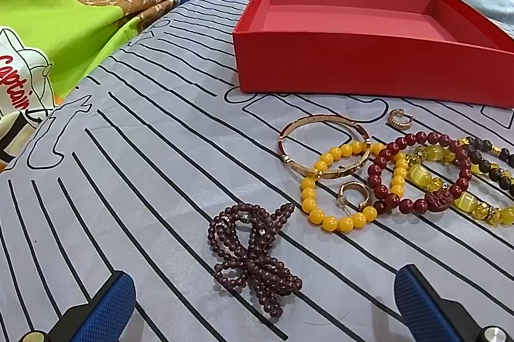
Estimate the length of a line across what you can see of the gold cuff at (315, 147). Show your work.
True span ≈ 5.7 cm
Edges: (277, 147), (371, 147)
Apparent span = 371 − 277 = 94 px
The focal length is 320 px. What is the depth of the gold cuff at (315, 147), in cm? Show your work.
Depth = focal length × true span / apparent span = 320 × 5.7 / 94 = 19.4 cm
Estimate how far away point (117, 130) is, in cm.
21.8
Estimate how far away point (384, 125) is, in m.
0.204
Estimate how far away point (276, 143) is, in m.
0.198
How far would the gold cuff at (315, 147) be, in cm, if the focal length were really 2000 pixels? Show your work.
Depth = focal length × true span / apparent span = 2000 × 5.7 / 94 = 121.3 cm
